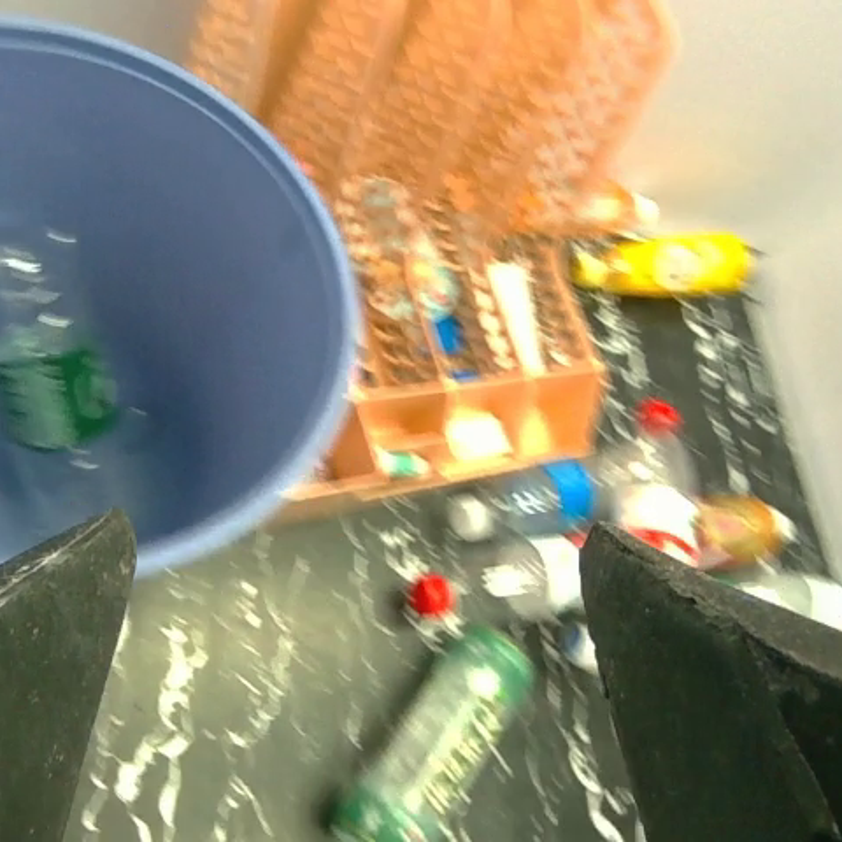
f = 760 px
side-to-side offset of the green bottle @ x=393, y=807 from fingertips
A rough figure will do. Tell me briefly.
2 cm to the right, roughly.
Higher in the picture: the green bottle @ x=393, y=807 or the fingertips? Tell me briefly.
In the picture, the fingertips appear higher than the green bottle @ x=393, y=807.
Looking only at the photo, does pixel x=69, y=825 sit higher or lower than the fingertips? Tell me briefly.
In the photo, pixel x=69, y=825 appears lower than the fingertips.
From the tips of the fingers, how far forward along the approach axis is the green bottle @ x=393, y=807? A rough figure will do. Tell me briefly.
Around 4 cm to go.
